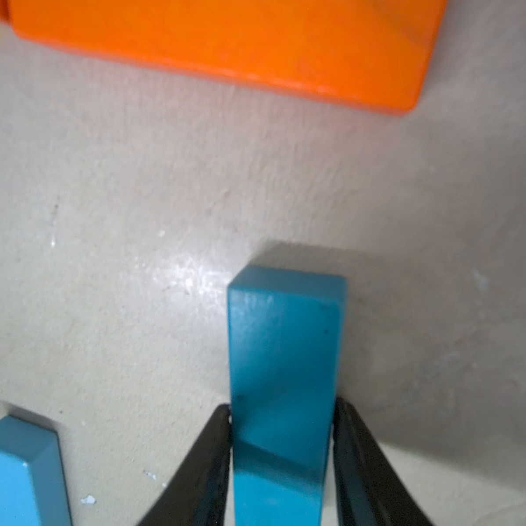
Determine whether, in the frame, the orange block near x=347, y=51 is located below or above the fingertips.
above
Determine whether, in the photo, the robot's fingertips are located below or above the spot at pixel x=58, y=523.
above
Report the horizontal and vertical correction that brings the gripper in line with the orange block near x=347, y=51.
right: 1.1 cm and up: 9.6 cm
